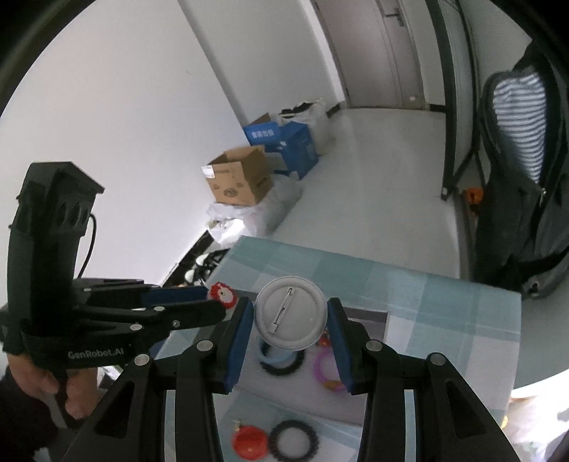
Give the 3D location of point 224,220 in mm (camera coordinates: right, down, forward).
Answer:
(-315, -124, 1012)

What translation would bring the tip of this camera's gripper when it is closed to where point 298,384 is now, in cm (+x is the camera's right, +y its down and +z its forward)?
(0.7, 10.5, 6.4)

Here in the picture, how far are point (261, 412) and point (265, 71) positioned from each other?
5.429 feet

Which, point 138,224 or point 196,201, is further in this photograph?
point 196,201

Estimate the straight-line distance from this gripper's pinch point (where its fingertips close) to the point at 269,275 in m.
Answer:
0.180

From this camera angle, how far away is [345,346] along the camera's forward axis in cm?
7.8

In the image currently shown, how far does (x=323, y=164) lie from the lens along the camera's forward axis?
4.202 feet

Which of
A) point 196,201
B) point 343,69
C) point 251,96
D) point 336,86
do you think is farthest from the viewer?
point 336,86

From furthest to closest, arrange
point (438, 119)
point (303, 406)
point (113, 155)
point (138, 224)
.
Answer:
point (438, 119) → point (138, 224) → point (113, 155) → point (303, 406)

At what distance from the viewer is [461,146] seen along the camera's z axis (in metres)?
0.673

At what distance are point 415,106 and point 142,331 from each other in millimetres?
2398

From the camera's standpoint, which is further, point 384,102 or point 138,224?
point 384,102

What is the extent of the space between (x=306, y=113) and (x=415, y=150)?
0.717 metres

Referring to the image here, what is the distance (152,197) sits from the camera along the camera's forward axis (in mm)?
834

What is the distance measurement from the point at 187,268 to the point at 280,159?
77.0cm

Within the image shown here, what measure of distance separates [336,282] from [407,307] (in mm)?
93

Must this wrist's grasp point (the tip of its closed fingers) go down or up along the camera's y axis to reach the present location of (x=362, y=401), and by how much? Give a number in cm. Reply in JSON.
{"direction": "down", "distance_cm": 10.8}

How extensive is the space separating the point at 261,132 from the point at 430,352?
3.968ft

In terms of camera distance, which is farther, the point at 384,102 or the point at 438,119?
the point at 384,102

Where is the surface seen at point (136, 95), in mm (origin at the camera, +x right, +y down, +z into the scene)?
(-670, -661, 601)

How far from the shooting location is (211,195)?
1.077m

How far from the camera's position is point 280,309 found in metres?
0.116

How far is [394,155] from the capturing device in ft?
3.724

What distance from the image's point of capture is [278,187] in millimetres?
1047

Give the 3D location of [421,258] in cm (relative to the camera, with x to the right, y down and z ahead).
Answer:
(46.2, 4.1, 67.7)

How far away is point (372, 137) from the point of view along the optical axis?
136.4 cm

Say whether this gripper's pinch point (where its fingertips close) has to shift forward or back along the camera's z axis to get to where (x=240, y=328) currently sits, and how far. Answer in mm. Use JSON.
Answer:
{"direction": "back", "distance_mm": 39}
